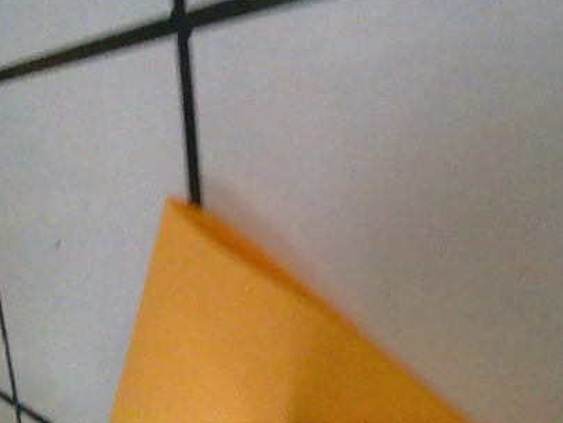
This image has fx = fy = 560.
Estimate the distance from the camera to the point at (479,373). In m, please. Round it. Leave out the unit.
0.07

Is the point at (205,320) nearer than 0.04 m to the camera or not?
No

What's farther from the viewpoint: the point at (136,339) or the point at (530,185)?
point at (136,339)

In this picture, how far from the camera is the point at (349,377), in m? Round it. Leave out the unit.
0.08

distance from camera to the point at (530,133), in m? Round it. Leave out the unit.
0.06

